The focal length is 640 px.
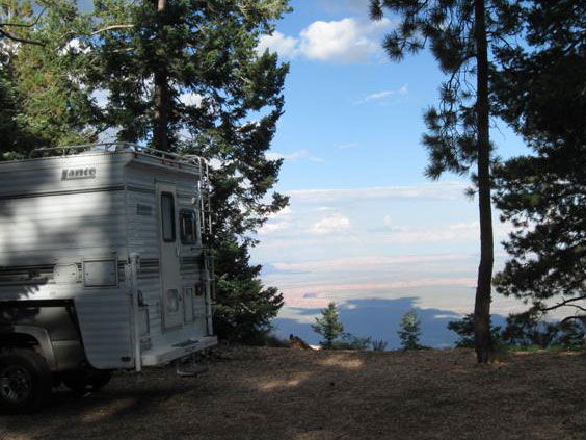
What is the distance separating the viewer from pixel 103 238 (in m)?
7.84

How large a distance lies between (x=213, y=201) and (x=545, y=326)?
976cm

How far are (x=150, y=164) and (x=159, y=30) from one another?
7.26 metres

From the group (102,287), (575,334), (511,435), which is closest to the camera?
(511,435)

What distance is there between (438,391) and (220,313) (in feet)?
23.9

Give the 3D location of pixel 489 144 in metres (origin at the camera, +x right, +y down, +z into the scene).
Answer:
(3.08, -1.19, 9.96)

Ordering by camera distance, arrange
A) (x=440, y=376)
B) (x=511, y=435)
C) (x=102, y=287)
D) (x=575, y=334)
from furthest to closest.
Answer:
(x=575, y=334) → (x=440, y=376) → (x=102, y=287) → (x=511, y=435)

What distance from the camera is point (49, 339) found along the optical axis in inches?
312

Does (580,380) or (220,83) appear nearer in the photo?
(580,380)

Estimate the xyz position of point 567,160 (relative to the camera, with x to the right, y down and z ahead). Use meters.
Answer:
(5.84, -1.26, 13.49)

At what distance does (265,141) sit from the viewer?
1724 cm

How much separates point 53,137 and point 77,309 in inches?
382

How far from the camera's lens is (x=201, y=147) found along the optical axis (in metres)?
15.9

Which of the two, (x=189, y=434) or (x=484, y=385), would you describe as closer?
(x=189, y=434)

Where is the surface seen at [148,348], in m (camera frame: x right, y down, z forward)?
(-1.77, 1.57, 7.79)

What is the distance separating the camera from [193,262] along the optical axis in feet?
30.4

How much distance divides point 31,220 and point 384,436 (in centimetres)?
507

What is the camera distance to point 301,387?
909cm

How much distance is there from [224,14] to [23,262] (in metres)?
9.82

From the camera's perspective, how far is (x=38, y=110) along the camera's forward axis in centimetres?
1620

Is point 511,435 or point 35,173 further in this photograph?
point 35,173

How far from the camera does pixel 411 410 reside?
7.37 m

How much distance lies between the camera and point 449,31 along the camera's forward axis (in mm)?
10300
